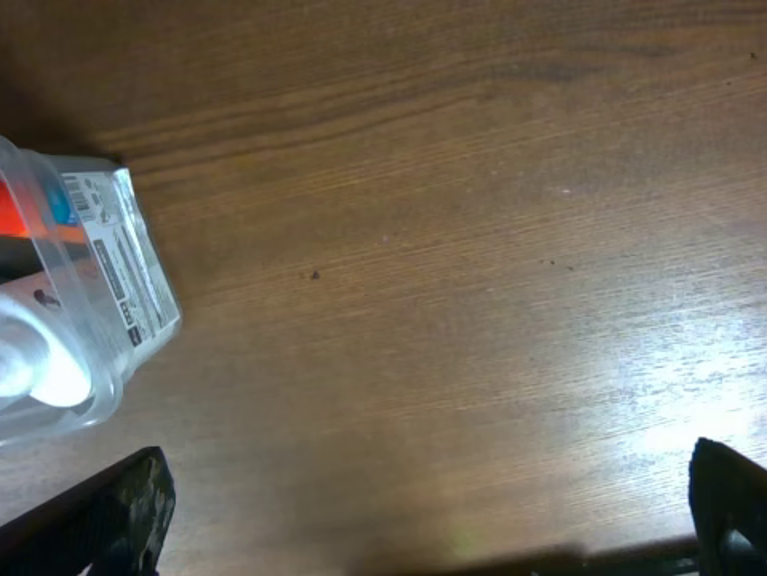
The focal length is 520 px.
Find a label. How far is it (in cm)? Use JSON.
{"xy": [125, 258], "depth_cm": 26.7}
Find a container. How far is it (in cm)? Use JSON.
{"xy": [87, 253], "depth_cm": 23.6}
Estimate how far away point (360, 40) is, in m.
0.281
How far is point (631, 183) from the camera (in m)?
0.295
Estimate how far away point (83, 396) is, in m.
0.225
